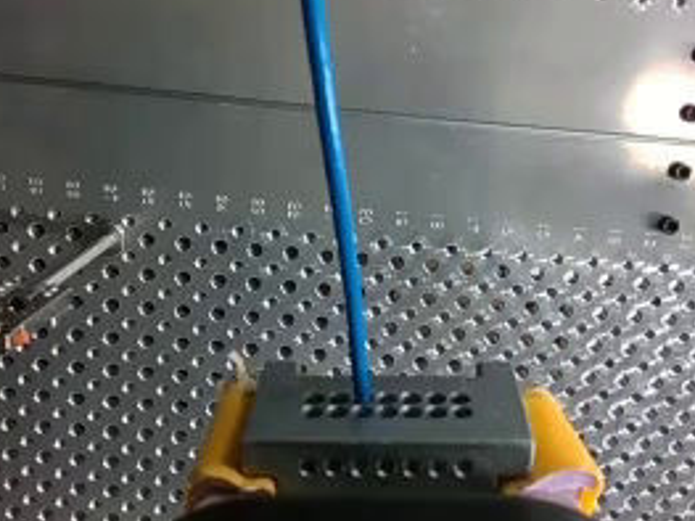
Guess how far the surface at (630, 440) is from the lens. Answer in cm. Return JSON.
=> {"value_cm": 47.3}
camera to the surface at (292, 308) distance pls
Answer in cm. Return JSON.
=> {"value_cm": 45.7}
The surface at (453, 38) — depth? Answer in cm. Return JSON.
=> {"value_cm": 41.6}
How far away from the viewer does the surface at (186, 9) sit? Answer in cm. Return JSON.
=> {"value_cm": 41.6}
